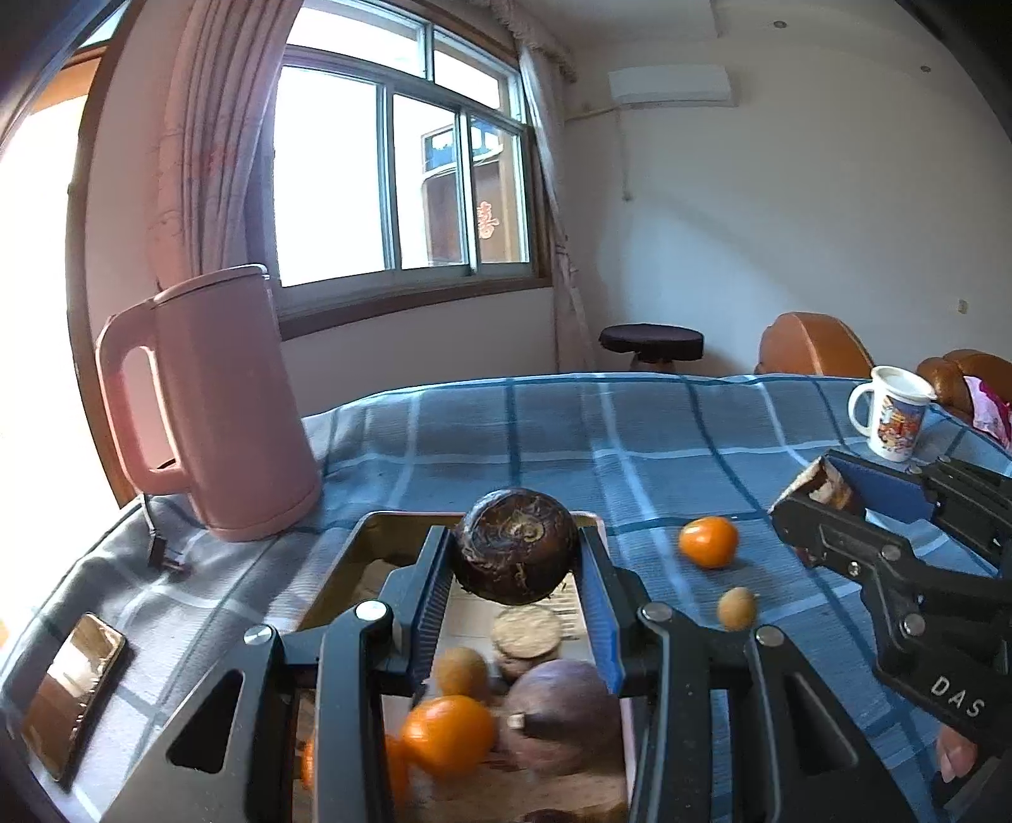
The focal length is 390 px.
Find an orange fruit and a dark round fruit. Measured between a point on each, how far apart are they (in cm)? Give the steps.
Orange fruit: pixel (448, 735), depth ≈ 11.4 cm
Dark round fruit: pixel (518, 541), depth ≈ 10.8 cm
Gap in the image plane ≈ 8.7 cm
Depth gap = 11.4 - 10.8 = 0.6 cm
Total distance = √(gap in the image plane² + depth gap²) = √(8.7² + 0.6²) = 8.7 cm
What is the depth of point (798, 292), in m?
1.791
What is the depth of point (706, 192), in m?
1.853
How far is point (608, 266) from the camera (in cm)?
240.6
